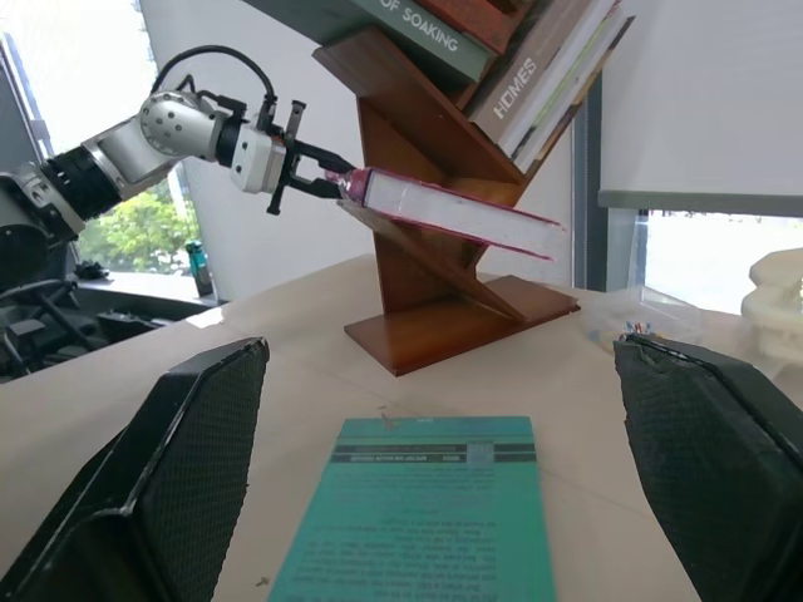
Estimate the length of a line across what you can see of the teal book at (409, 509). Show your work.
Real size ≈ 16.0 cm
Edge pixels: (308, 509), (542, 509)
Apparent size = 542 − 308 = 234 px
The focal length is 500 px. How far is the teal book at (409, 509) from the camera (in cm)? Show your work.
Depth = focal length × real size / apparent size = 500 × 16.0 / 234 = 34.2 cm
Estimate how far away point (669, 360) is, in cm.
8.1
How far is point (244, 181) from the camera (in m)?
0.429
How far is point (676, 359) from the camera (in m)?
0.080
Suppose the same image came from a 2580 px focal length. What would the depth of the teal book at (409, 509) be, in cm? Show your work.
Depth = focal length × real size / apparent size = 2580 × 16.0 / 234 = 176.4 cm
